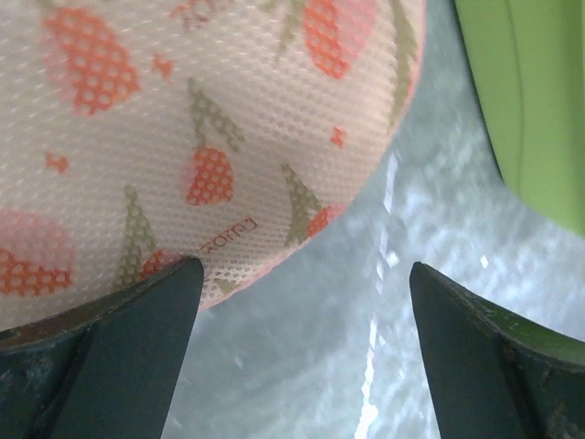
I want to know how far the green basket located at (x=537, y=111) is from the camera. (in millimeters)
180
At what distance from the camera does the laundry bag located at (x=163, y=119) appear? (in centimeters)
11.2
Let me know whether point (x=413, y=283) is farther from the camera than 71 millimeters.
Yes
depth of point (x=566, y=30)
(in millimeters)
139
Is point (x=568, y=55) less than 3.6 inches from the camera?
No
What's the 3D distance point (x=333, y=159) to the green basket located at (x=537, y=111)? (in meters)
0.116
